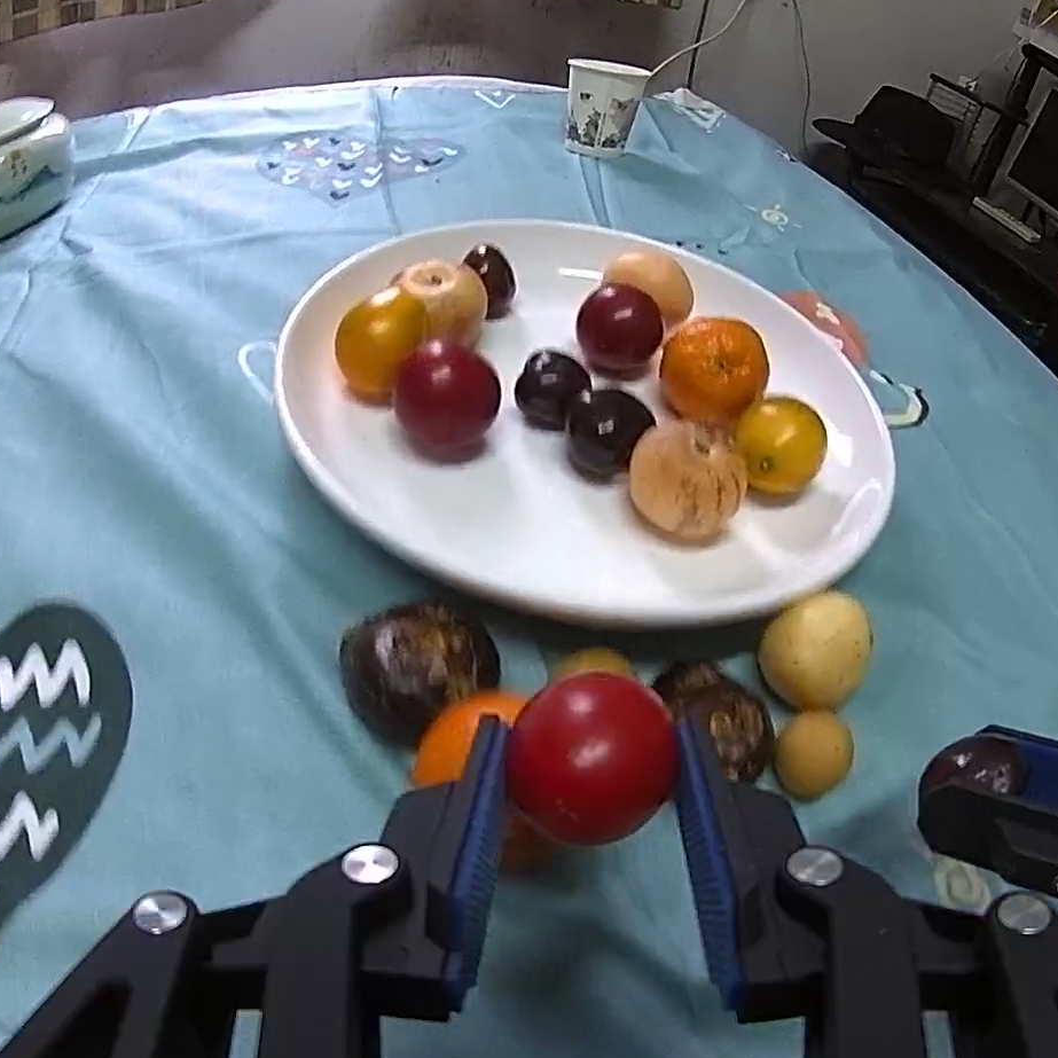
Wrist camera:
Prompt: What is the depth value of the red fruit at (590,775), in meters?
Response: Approx. 0.105 meters

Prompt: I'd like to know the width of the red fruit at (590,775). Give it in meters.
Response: Approx. 0.027 meters

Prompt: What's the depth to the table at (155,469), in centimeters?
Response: Approx. 23.4 centimeters

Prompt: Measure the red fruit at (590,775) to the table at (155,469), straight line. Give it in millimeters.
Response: Approx. 222 millimeters

